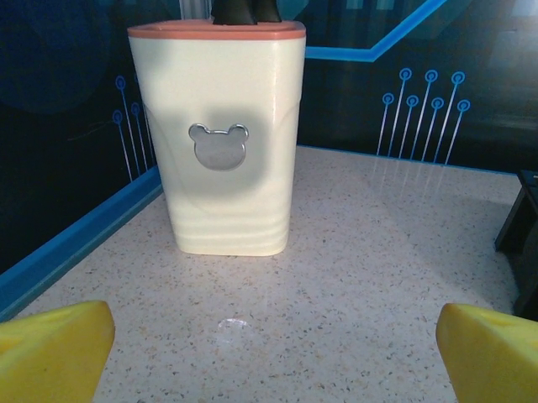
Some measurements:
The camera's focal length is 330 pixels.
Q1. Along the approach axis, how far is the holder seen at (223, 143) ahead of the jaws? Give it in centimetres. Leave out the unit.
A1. 18.4

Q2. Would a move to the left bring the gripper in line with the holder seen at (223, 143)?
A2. Yes

